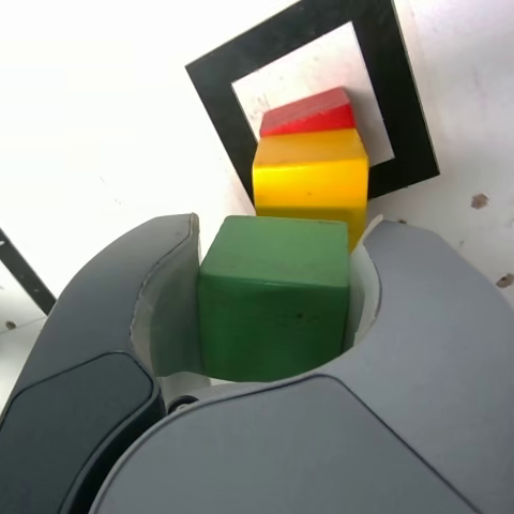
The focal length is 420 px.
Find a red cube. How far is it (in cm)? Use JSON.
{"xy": [308, 112], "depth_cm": 18.1}
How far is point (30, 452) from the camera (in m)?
0.061
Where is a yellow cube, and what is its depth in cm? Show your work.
Location: (308, 182)
Edges: (254, 189), (366, 189)
Apparent span = 366 - 254 = 112 px
Actual span ≈ 4.0 cm
Depth = focal length · actual span / apparent span = 420 · 4.0 / 112 = 15.0 cm
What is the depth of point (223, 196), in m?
0.247
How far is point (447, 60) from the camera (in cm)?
18.9
